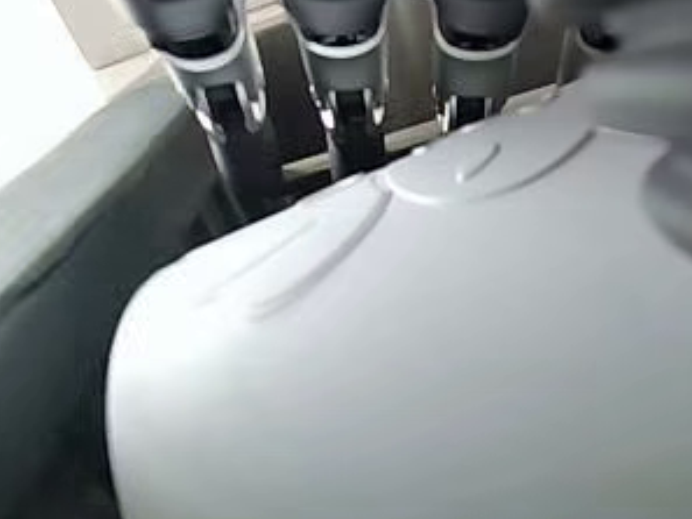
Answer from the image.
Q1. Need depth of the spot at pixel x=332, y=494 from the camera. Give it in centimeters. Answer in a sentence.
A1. Its depth is about 8.7 cm.

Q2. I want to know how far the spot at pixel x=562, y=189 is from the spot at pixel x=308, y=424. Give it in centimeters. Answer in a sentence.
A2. I get 4.1 cm.

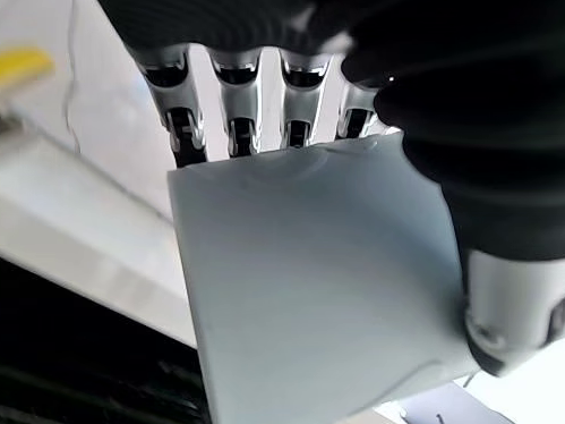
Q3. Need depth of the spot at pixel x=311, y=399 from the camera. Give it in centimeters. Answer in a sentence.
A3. Its depth is about 9.2 cm.

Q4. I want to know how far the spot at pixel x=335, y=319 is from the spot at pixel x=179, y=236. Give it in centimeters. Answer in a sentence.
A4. I get 4.6 cm.

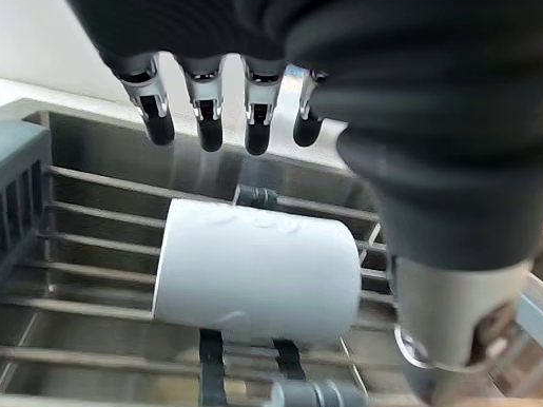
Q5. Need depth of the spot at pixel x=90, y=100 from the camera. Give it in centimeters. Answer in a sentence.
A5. Its depth is about 34.0 cm.

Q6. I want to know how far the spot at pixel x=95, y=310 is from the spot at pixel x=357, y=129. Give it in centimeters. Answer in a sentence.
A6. I get 22.3 cm.

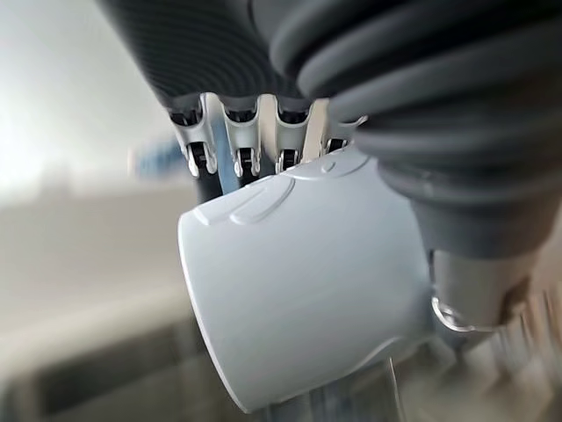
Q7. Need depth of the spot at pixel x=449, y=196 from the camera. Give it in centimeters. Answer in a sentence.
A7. Its depth is about 6.1 cm.

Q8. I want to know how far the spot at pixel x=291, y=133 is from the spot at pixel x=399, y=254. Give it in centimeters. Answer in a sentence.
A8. I get 8.3 cm.

